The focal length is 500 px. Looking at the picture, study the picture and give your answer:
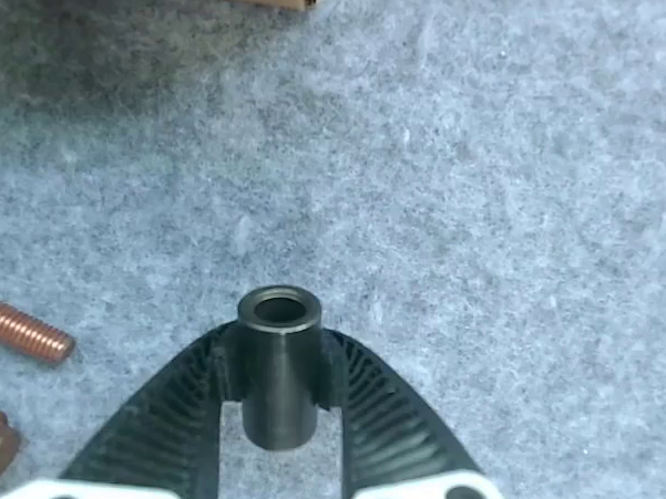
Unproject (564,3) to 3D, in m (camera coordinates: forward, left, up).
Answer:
(0.137, -0.063, 0.067)

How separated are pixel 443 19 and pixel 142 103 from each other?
0.284 feet

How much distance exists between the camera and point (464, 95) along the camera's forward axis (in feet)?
0.45

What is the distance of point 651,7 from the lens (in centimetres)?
13.6

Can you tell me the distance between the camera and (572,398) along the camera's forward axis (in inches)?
5.56

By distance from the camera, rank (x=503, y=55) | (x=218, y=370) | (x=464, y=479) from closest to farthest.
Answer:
1. (x=464, y=479)
2. (x=218, y=370)
3. (x=503, y=55)

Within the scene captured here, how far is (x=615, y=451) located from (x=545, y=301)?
0.158ft

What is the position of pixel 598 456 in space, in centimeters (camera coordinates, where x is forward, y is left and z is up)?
(14.2, -7.6, -5.9)

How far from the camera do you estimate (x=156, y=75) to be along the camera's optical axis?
14.0cm

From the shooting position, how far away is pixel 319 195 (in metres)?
0.14

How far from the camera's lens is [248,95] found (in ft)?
0.46

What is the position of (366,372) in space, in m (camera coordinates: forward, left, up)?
(0.107, -0.007, -0.026)

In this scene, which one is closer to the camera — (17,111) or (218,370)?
(218,370)

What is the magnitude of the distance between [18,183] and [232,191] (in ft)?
0.20

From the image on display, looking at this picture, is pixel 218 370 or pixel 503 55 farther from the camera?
pixel 503 55

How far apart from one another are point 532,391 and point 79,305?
0.13 m

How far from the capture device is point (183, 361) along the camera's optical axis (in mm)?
105

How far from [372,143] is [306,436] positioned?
7.9cm

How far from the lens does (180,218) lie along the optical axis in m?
0.14

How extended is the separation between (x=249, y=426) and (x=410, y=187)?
7.5cm

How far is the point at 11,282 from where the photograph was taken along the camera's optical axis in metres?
0.14

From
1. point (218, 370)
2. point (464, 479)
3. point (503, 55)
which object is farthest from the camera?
point (503, 55)
